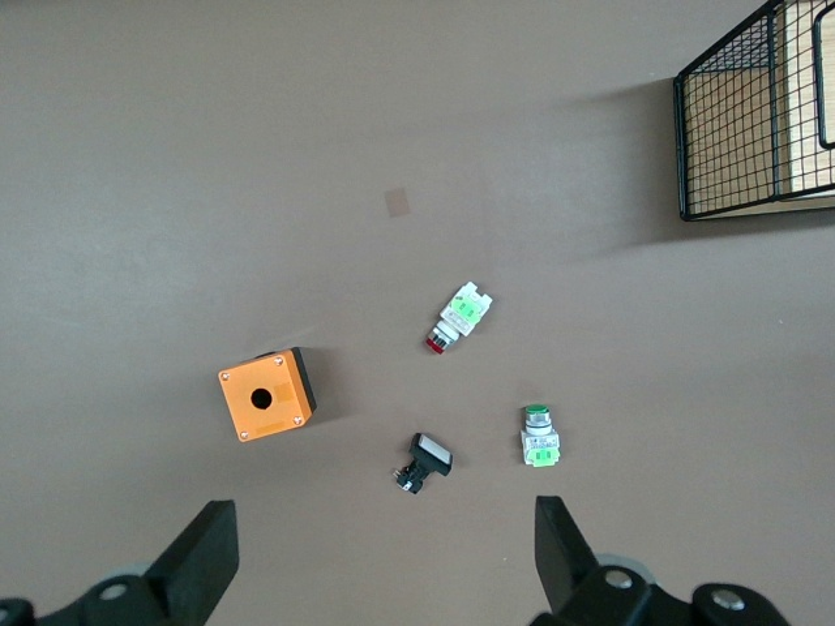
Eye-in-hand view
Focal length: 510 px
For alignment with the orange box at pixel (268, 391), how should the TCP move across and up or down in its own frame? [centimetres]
15 cm to the left, 4 cm down
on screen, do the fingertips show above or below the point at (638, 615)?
above
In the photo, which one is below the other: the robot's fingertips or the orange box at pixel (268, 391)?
the robot's fingertips
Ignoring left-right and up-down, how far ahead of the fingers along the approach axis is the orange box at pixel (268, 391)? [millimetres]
around 353 mm
